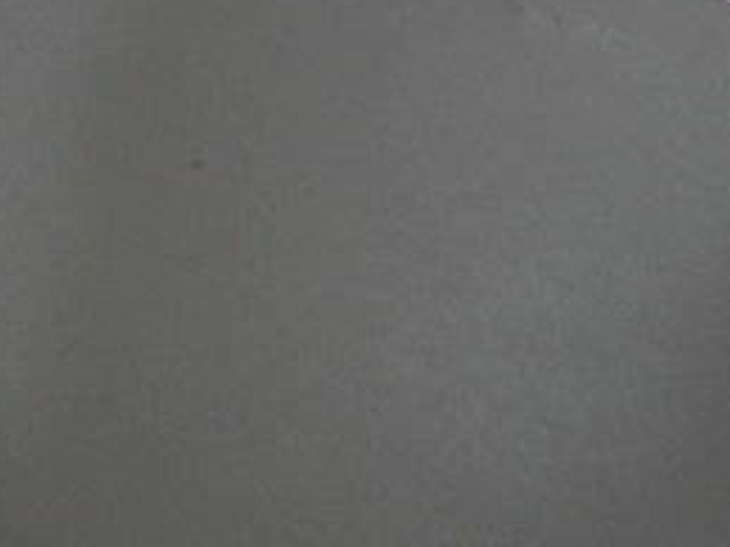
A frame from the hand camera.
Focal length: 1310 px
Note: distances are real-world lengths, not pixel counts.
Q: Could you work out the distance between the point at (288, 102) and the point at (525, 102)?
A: 64 millimetres
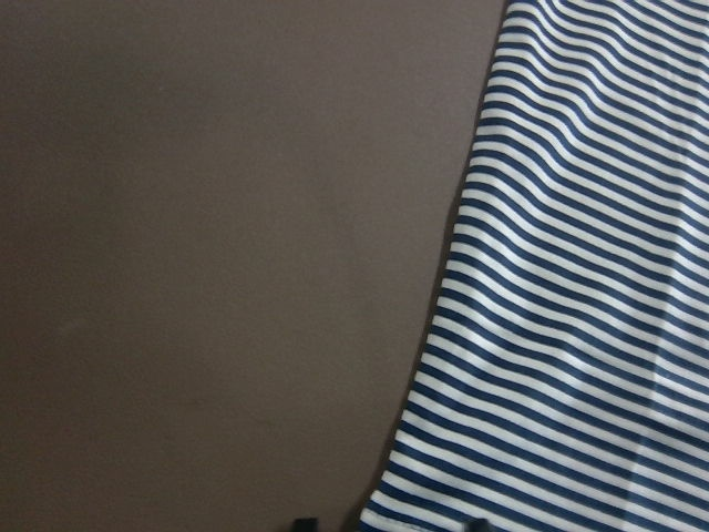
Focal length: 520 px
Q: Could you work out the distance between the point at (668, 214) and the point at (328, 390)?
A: 136 millimetres
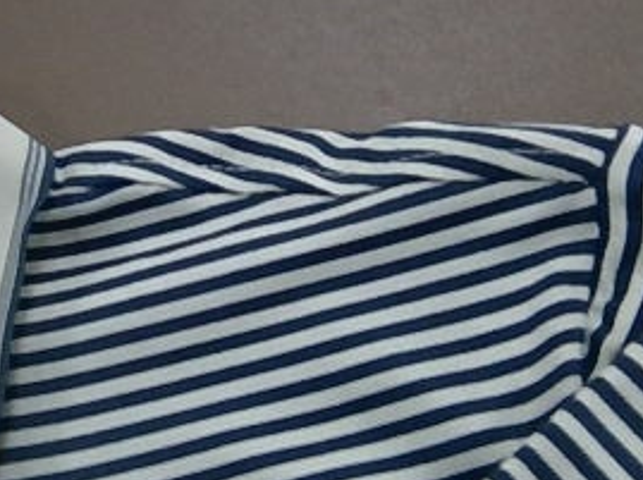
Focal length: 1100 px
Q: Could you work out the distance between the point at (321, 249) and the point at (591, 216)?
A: 52 millimetres
